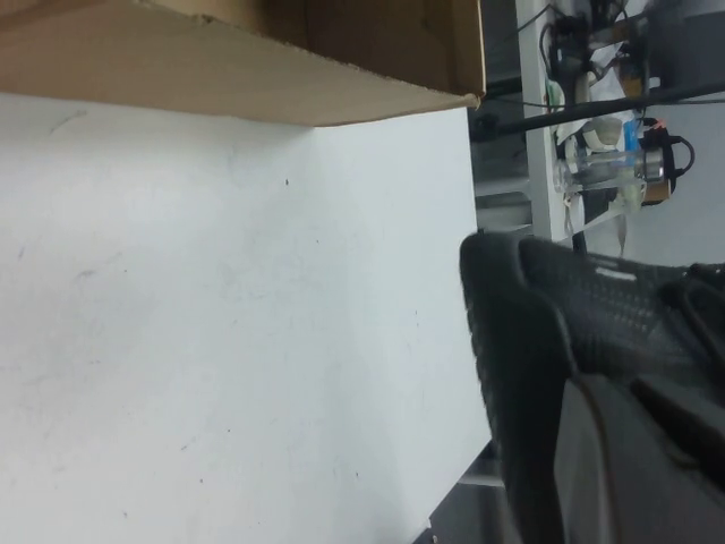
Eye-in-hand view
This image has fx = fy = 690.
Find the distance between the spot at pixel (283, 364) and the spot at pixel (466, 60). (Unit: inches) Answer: ~9.1 in
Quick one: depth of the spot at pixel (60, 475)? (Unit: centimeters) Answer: ~29.7 cm
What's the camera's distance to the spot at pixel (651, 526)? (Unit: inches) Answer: ~2.7 in
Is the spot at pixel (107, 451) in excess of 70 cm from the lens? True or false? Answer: false
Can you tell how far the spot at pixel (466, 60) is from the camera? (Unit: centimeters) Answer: ~44.6 cm
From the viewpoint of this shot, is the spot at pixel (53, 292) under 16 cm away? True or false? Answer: false
